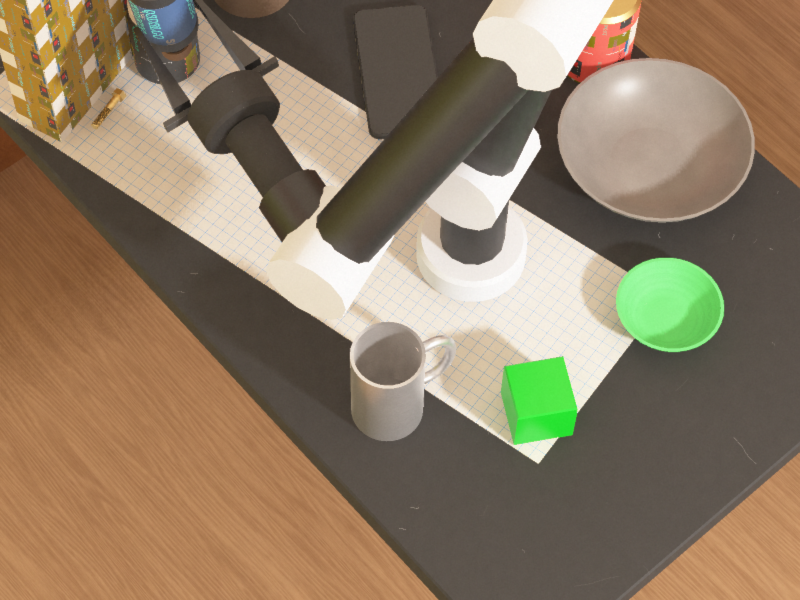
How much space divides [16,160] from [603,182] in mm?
1246

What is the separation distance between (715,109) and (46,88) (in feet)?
2.141

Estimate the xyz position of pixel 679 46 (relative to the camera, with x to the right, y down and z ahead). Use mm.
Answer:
(338, -307, 2326)

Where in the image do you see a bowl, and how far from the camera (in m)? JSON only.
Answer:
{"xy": [656, 140], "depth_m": 1.910}

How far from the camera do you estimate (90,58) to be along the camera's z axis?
187.3 centimetres

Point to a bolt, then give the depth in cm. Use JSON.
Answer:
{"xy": [109, 107], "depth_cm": 191.3}

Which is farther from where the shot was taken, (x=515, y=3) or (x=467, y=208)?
(x=467, y=208)

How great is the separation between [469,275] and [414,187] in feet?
0.754

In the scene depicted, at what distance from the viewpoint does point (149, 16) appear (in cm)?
172.1

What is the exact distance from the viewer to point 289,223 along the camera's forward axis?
65.54 inches

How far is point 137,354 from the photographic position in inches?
106.37

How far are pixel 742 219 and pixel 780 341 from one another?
0.137m

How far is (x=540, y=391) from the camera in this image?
171.1 cm

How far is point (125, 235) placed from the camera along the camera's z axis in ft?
6.075

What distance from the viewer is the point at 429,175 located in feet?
5.156

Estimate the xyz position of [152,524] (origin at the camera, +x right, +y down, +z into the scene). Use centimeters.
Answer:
(-33.1, 30.1, 257.4)

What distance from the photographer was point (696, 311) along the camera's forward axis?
1.811 metres

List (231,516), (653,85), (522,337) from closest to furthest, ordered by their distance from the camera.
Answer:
(522,337)
(653,85)
(231,516)

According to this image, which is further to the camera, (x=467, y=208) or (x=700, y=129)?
(x=700, y=129)
